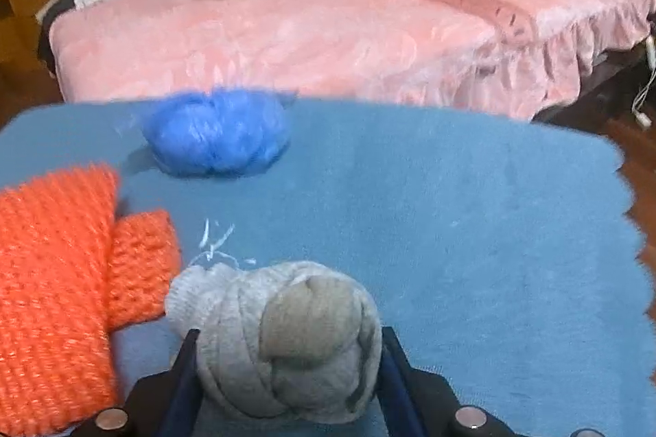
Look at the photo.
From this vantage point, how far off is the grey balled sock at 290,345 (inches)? The grey balled sock at 290,345 sits about 3.7 in away.
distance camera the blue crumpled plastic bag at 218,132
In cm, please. I'd estimate 23.5 cm.
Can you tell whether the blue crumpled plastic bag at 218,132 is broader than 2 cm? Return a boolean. true
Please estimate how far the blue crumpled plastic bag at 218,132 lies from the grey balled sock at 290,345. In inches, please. approx 6.6 in
